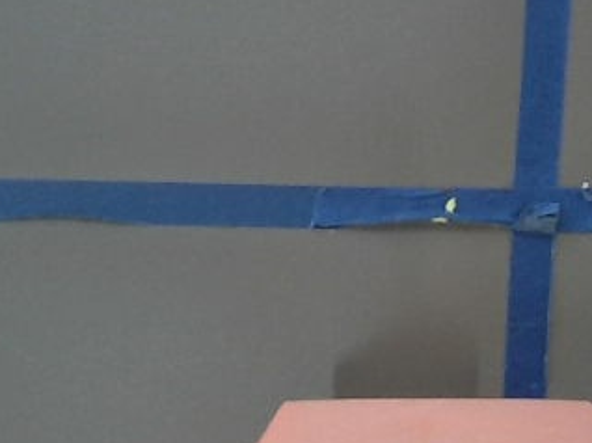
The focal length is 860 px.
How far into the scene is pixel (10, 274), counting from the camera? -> Roughly 21.1 cm from the viewpoint.
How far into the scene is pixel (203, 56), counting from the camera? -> Roughly 20.7 cm from the viewpoint.
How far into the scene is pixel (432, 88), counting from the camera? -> Roughly 19.9 cm from the viewpoint.
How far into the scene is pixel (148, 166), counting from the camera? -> Roughly 20.7 cm from the viewpoint.
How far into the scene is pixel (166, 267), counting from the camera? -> Roughly 20.6 cm from the viewpoint.
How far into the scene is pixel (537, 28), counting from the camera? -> Roughly 19.6 cm from the viewpoint.
